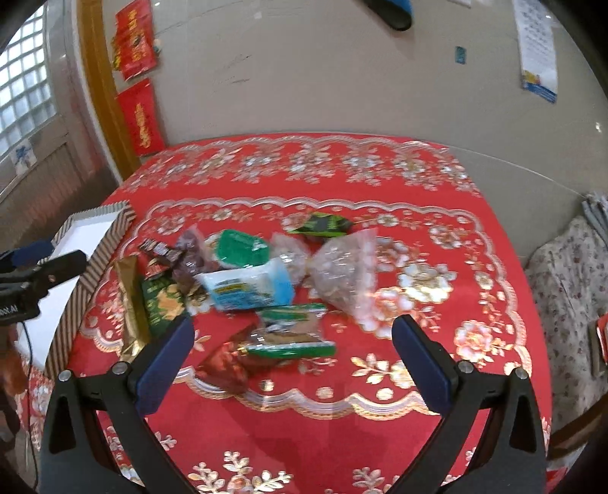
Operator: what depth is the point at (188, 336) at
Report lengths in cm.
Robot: 10.0 centimetres
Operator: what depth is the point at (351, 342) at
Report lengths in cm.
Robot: 19.3 centimetres
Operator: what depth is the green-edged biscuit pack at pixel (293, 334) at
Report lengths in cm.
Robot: 16.1 centimetres
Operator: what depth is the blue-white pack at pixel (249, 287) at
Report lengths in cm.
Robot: 19.9 centimetres
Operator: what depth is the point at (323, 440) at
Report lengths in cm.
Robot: 13.6 centimetres
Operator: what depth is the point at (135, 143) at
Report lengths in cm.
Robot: 63.1 centimetres
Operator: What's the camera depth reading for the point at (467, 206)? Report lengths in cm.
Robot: 30.5 centimetres
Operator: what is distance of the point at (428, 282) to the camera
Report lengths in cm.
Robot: 22.3 centimetres
